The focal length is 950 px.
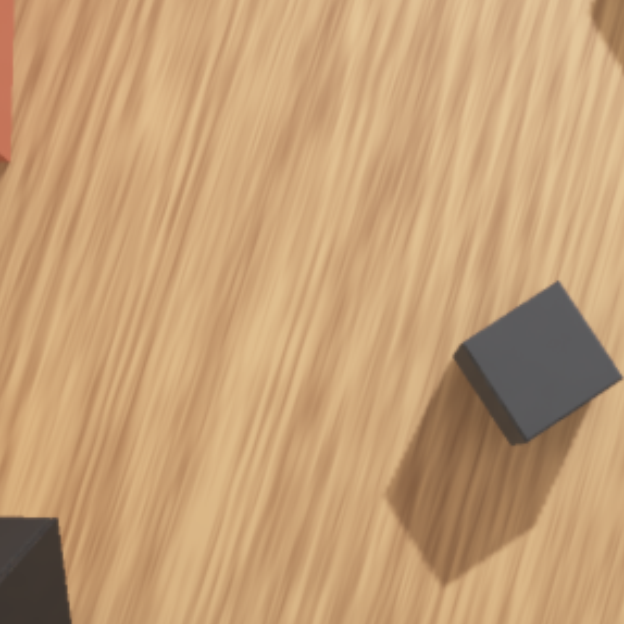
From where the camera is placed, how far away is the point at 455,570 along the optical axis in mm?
189

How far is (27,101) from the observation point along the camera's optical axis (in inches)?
8.31

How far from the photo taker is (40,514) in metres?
0.197

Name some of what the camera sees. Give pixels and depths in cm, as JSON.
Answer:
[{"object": "cube", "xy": [535, 364], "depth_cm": 17.2}]

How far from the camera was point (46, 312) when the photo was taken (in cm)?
20.4

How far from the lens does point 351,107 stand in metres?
0.206

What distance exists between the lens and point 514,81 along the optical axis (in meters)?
0.204

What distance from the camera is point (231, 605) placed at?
7.53 inches

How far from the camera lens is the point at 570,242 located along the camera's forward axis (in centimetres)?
19.8

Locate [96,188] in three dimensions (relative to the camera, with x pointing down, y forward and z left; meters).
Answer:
(-0.025, 0.207, 0.044)

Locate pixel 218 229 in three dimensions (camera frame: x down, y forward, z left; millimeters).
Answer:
(-17, 204, 19)
